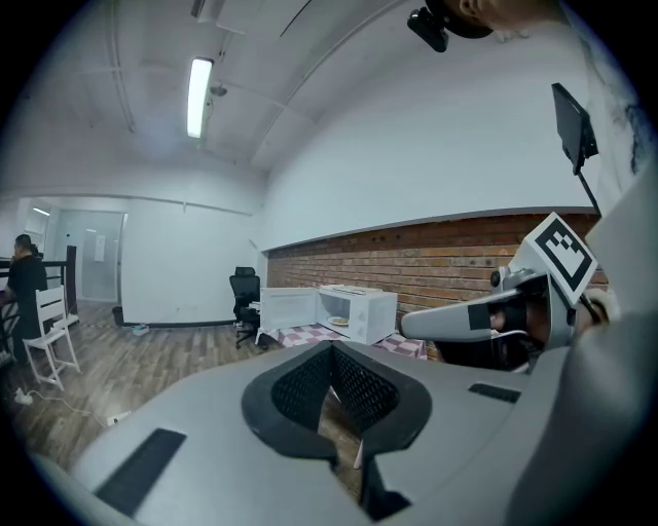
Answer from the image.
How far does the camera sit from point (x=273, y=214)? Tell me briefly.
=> Around 2.412 m.
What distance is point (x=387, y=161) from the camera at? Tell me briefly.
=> 0.912 m or so.
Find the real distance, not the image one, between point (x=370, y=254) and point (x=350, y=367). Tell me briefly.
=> My estimate is 1.125 m.
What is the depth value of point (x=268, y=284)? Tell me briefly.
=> Depth: 2.774 m.
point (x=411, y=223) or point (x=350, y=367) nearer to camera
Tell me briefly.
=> Closer: point (x=350, y=367)
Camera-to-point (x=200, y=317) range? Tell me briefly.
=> The camera is 2.182 m from point (x=200, y=317).
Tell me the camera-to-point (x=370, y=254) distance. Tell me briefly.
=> Depth: 1.159 m.
